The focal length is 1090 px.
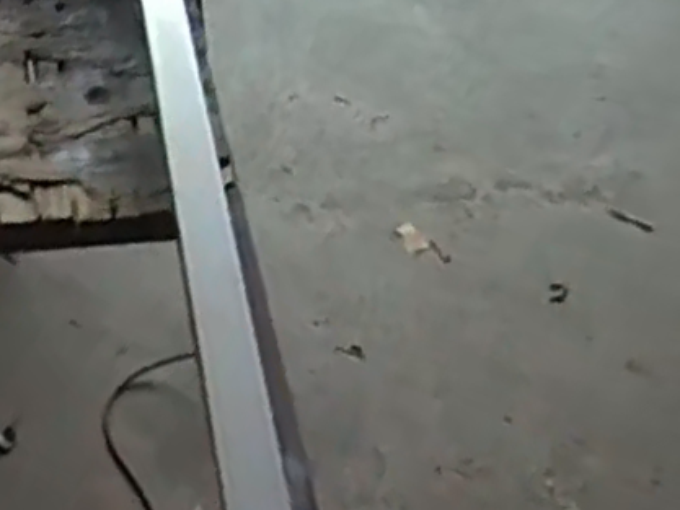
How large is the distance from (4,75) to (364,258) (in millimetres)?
1045

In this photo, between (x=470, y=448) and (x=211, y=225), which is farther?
(x=470, y=448)

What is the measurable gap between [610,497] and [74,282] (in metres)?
0.90

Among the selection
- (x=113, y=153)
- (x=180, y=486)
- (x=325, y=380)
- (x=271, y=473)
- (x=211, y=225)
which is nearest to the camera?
(x=271, y=473)

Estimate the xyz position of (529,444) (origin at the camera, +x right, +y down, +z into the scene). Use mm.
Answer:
(291, 295, 1767)

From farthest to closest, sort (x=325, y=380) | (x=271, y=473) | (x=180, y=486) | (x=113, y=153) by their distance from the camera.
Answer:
(x=325, y=380) > (x=180, y=486) > (x=113, y=153) > (x=271, y=473)

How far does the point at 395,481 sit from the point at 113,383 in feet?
1.54

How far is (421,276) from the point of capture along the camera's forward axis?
6.461 feet

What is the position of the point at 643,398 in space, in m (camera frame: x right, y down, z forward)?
(0.483, 0.231, 1.844)

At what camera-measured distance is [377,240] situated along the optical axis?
2009 mm

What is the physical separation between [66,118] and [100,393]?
2.760 ft

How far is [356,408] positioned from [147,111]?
0.91 metres

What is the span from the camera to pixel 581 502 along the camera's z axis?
1715mm

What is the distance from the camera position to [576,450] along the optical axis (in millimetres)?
1784

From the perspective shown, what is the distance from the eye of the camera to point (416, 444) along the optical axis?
1761 mm

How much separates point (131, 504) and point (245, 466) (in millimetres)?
1011

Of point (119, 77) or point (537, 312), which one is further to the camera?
point (537, 312)

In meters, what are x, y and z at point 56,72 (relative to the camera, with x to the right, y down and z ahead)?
(-0.268, -0.173, 1.008)

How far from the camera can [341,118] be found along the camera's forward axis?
7.087 ft

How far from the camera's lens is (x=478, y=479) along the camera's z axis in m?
1.72

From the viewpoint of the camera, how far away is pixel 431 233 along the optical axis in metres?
2.05

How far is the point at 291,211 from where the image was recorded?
200.8 cm
